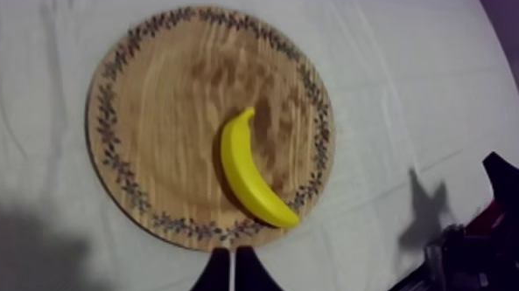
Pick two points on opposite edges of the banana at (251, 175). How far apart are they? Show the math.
Real size ≈ 14.0 cm
Edge pixels: (228, 120), (272, 225)
Size in pixels = √((272 − 228)² + (225 − 120)²) = 114 px
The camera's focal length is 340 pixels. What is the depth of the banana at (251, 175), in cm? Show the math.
Distance from the camera = focal length × real size / size in pixels = 340 × 14.0 / 114 = 41.8 cm
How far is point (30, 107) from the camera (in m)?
0.343
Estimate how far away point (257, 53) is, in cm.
46.4
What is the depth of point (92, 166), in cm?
36.3
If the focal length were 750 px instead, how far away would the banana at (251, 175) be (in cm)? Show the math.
Distance from the camera = focal length × real size / size in pixels = 750 × 14.0 / 114 = 92.1 cm
